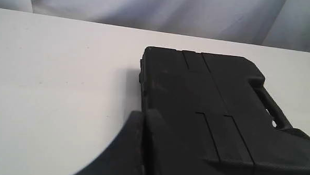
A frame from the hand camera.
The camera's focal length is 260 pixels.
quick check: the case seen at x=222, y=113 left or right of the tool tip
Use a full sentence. The case seen at x=222, y=113 lies to the gripper's right.
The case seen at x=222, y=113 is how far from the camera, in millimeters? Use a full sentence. The case seen at x=222, y=113 lies at roughly 341mm from the camera.
